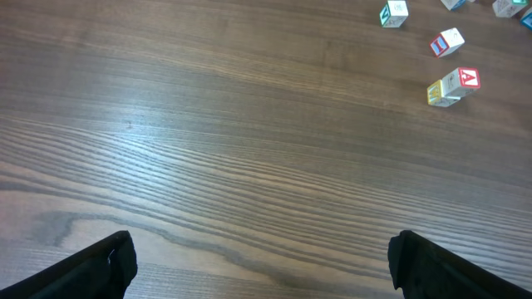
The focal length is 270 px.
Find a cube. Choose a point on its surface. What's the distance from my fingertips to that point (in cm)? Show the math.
Where the fingertips would meet: at (264, 245), depth ≈ 9.5 cm
Cube: at (394, 12), depth ≈ 42.8 cm
Ahead = object depth - fingertip depth = 42.8 - 9.5 = 33.3 cm
Right of the fingertips ≈ 20.5 cm
Down from the fingertips ≈ -25.4 cm
Distance = sqrt(ahead^2 + right^2 + down^2) = sqrt(33.3^2 + 20.5^2 + (-25.4)^2) = 46.6 cm
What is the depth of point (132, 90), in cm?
38.7
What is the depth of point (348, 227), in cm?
36.2
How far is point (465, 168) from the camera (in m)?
0.400
